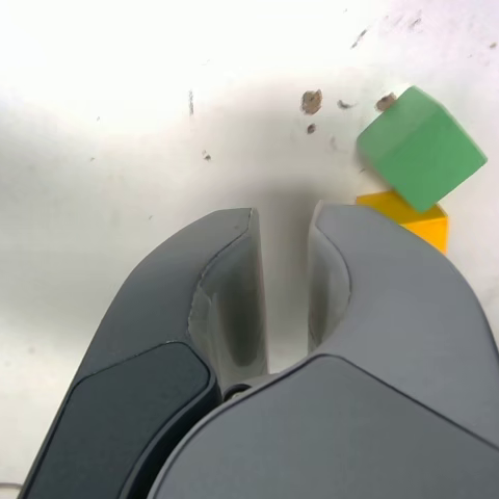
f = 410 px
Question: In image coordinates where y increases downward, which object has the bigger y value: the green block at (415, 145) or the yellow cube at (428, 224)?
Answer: The yellow cube

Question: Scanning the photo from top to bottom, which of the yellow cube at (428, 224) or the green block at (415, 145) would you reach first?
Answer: The green block

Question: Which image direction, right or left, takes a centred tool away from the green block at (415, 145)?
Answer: Left

